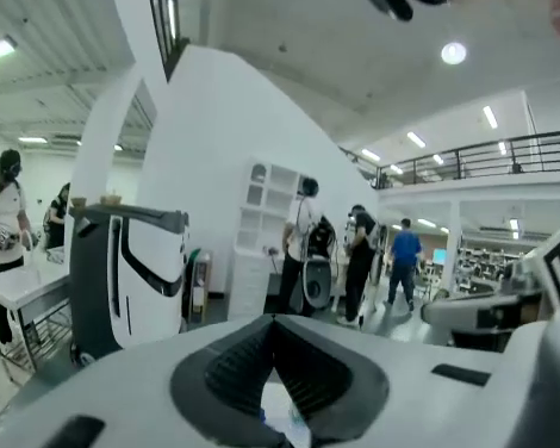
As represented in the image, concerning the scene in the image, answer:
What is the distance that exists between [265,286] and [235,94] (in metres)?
2.663

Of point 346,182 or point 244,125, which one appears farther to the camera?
point 346,182

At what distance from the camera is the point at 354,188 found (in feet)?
10.344

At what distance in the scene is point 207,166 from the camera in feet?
7.171

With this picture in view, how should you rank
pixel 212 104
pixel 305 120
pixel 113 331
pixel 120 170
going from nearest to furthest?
pixel 113 331, pixel 212 104, pixel 305 120, pixel 120 170

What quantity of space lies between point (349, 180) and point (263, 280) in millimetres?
2331

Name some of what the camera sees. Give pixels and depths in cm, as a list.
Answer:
- white machine (122, 282): 74.1 cm

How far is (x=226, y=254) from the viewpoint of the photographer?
7.533 feet

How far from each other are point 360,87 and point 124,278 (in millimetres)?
7148

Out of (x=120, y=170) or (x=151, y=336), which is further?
(x=120, y=170)

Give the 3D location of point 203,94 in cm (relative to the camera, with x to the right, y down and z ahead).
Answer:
(-106.5, -184.6, 211.4)

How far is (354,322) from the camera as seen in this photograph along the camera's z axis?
2193 millimetres

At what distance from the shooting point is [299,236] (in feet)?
5.748

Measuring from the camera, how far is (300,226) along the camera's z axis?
174.2 cm

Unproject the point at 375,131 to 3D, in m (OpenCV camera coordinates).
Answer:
(4.131, -3.956, 6.816)

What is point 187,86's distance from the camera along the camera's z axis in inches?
79.86

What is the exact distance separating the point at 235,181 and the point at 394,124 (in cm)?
715.0

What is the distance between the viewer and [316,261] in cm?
171.5
